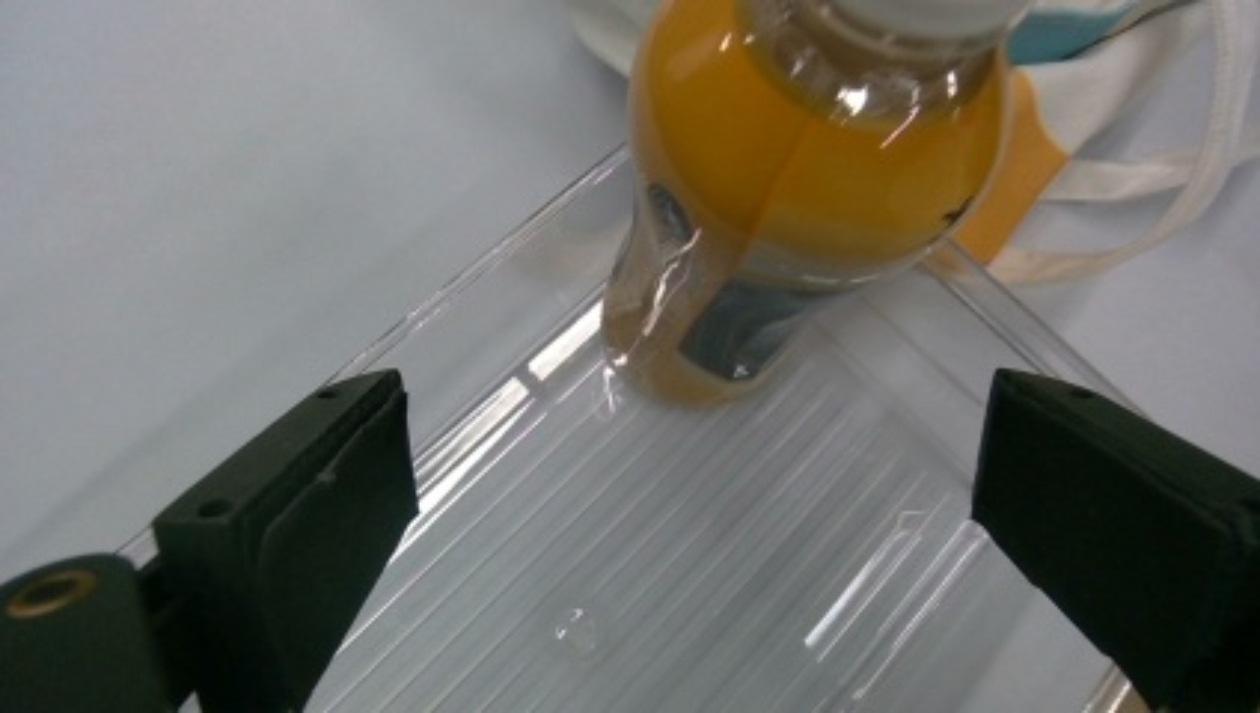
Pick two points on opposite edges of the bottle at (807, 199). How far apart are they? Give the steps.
Actual size ~ 5.0 cm
Endpoints: (638, 188), (973, 210)
Size in the image = sqrt((973 - 638)**2 + (210 - 188)**2) = 336 px
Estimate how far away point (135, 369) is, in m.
0.20
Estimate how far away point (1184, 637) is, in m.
0.06
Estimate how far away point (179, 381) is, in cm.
20.3
